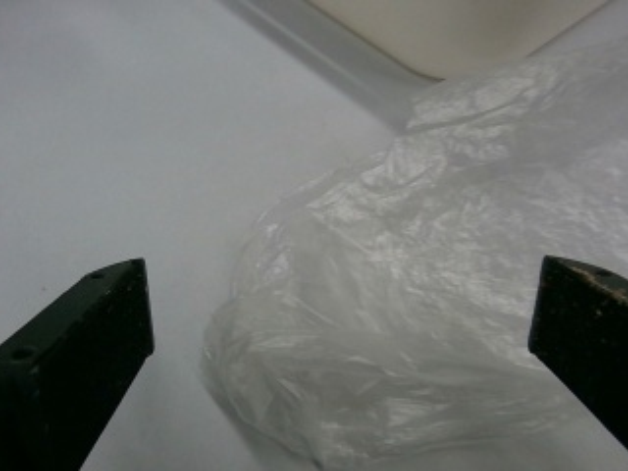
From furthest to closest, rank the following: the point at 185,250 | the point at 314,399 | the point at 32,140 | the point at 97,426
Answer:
the point at 32,140 > the point at 185,250 > the point at 314,399 > the point at 97,426

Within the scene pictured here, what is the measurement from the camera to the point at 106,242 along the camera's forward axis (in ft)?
0.476

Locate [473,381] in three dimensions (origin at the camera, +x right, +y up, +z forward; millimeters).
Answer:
(43, -40, 117)

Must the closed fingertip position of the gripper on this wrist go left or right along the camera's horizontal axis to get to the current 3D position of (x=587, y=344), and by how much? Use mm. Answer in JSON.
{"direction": "right", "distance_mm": 44}

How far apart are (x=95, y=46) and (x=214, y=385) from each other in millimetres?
177

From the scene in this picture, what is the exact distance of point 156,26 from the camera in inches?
8.22

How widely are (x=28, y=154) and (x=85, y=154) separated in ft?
0.079

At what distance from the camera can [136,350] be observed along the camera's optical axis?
3.27 inches

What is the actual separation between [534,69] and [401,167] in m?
0.073

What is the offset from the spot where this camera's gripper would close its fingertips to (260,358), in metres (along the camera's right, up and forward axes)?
(-0.020, -0.029, 0.010)

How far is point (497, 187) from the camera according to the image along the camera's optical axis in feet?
0.498

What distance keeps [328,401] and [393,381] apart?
0.061 ft

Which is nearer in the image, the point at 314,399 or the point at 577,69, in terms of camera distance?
the point at 314,399

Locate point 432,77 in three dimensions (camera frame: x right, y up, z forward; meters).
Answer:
(0.050, 0.066, 0.181)

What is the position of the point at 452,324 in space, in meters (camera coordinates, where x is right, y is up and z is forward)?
(0.040, -0.026, 0.125)

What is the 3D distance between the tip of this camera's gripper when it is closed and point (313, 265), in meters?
0.026

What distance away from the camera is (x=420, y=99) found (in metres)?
0.176

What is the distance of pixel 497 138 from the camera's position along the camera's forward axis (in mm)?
163

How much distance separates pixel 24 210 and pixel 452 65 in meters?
0.175

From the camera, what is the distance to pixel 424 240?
0.464ft

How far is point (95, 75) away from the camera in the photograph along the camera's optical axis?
19.1 cm

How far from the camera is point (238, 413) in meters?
0.115

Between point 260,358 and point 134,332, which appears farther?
point 260,358

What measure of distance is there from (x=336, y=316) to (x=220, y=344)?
3.5cm

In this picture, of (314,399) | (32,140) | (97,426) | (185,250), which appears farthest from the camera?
(32,140)

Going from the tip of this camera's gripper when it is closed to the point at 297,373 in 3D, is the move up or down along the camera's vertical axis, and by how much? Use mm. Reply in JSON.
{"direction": "down", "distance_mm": 33}

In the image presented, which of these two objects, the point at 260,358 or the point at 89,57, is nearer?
the point at 260,358
